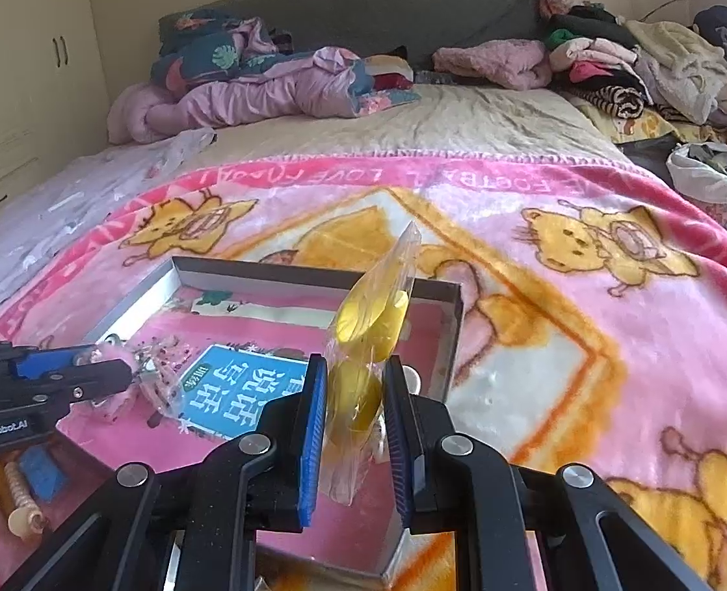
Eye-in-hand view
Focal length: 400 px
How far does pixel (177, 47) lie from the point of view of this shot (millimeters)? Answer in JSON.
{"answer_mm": 1340}
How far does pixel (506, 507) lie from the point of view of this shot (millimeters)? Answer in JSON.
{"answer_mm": 58}
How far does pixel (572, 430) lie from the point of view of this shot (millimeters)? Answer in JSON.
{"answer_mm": 227}
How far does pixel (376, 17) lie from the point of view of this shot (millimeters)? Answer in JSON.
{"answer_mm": 1598}
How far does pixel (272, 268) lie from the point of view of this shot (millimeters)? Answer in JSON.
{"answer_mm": 366}
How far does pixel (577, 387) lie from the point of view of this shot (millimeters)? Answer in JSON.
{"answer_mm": 254}
